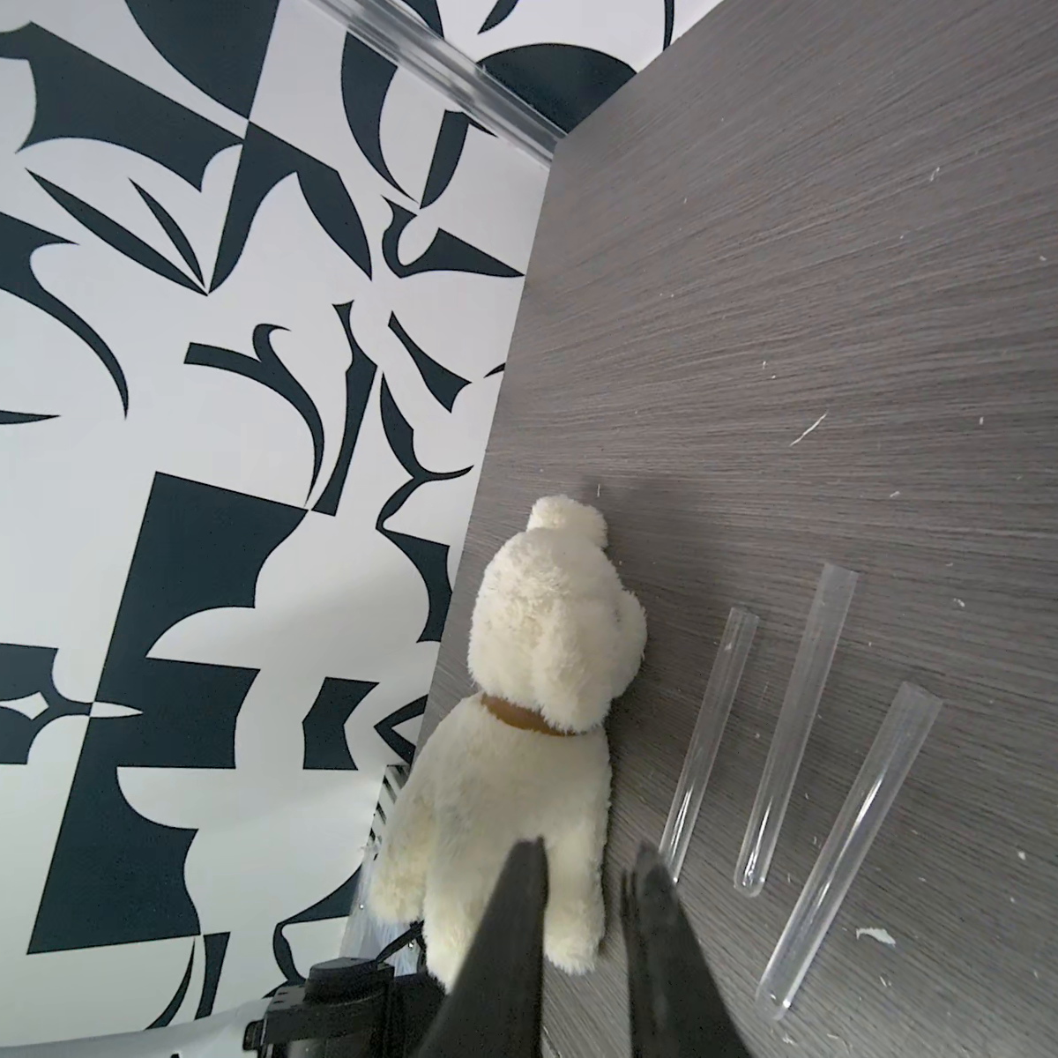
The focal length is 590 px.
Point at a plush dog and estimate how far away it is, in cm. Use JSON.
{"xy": [509, 780], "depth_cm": 32.4}
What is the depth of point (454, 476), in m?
0.708
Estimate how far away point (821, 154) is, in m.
0.354
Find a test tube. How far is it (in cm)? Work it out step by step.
Position in the image: (832, 597)
Endpoints: (743, 893), (841, 567)
Size in the image = sqrt((841 - 743)^2 + (893 - 567)^2) = 340 px
Real size ≈ 15.6 cm
Distance = focal length * real size / size in the image = 590 * 15.6 / 340 = 27.1 cm
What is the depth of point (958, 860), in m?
0.219
